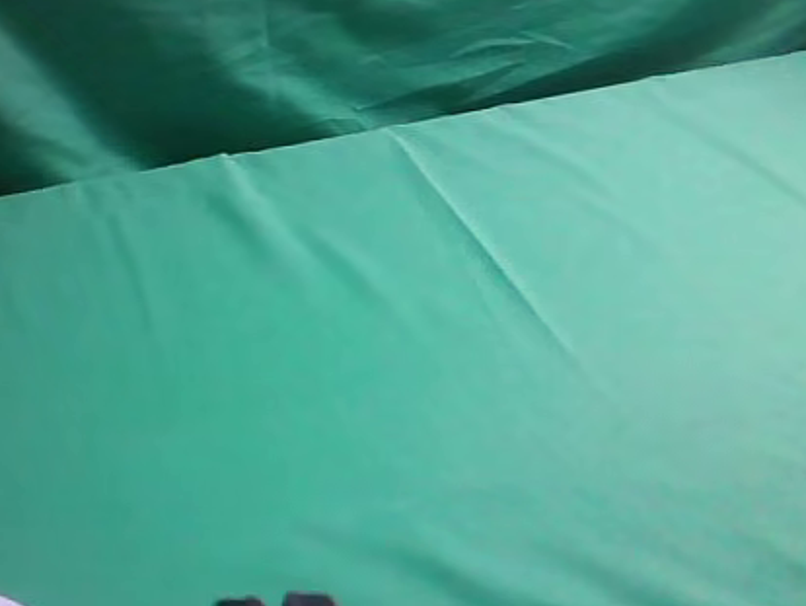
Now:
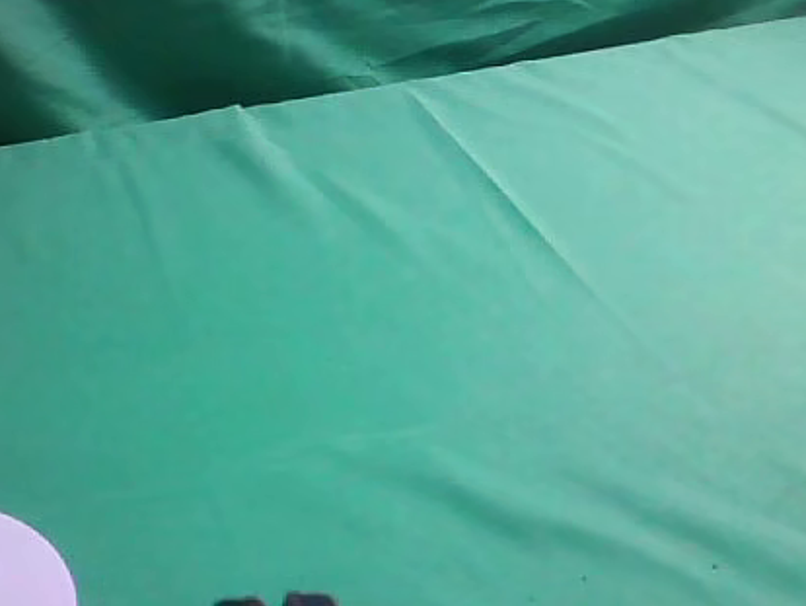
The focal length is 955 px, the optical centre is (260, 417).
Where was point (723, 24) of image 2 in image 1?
[702, 63]
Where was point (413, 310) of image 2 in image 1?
[399, 375]
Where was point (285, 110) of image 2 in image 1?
[271, 157]
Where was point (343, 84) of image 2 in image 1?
[329, 129]
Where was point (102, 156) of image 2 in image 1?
[92, 208]
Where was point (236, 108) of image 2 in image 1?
[223, 156]
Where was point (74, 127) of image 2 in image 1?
[65, 177]
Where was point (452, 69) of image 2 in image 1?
[435, 112]
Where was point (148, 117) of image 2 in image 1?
[137, 166]
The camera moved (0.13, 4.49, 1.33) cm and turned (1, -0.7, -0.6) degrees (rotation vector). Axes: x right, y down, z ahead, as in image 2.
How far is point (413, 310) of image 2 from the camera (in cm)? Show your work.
Same point in image 1: (399, 375)
Lens distortion: small
Corrected for the turn = (399, 375) rotated by (-1, 0.7, 0.6) degrees = (411, 393)
Disparity in y = 393 - 310 = 83 px
Pixels from centre = 393 - 417 = -24 px
Depth = (focal length * move down - pixels from centre * move ahead) / disparity = (955 * 4.49 - (-24) * 1.33) / 83 = (4287.95 - (-31.92)) / 83 = 4319.87 / 83 = 52.0 cm
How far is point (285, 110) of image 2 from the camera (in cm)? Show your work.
Same point in image 1: (271, 157)
Lens distortion: small
Corrected for the turn = (271, 157) rotated by (-1, 0.7, 0.6) degrees = (285, 175)
Disparity in y = 175 - 110 = 65 px
Pixels from centre = 175 - 417 = -242 px
Depth = (focal length * move down - pixels from centre * move ahead) / disparity = (955 * 4.49 - (-242) * 1.33) / 65 = (4287.95 - (-321.86)) / 65 = 4609.81 / 65 = 70.9 cm
